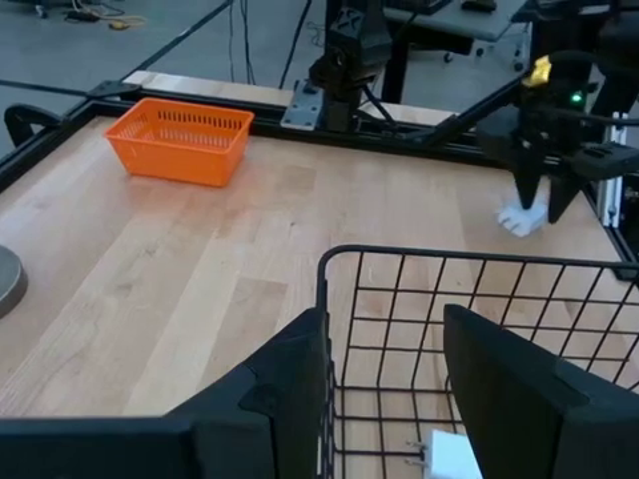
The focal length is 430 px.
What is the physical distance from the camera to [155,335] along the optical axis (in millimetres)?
370

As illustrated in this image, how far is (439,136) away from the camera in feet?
2.007

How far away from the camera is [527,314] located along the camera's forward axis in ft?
1.347

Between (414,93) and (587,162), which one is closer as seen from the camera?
(587,162)

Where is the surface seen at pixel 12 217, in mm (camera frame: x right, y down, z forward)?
(-327, -23, 473)

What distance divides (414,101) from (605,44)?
252.0cm

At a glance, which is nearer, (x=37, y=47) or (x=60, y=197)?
(x=60, y=197)

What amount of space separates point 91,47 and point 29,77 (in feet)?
1.995

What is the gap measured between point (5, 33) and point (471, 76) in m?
3.451

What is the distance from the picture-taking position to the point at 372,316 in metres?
0.399

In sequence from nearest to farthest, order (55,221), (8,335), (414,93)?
(8,335) → (55,221) → (414,93)

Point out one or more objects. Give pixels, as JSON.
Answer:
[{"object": "small white block", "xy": [523, 218]}]

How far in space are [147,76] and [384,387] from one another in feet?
2.219

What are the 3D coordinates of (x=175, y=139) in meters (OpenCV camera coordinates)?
(-0.198, -0.138, 0.604)

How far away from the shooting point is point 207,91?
72.8 centimetres

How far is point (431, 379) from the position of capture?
34.9 cm

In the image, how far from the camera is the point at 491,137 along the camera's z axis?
422 mm

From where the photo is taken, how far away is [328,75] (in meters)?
0.584
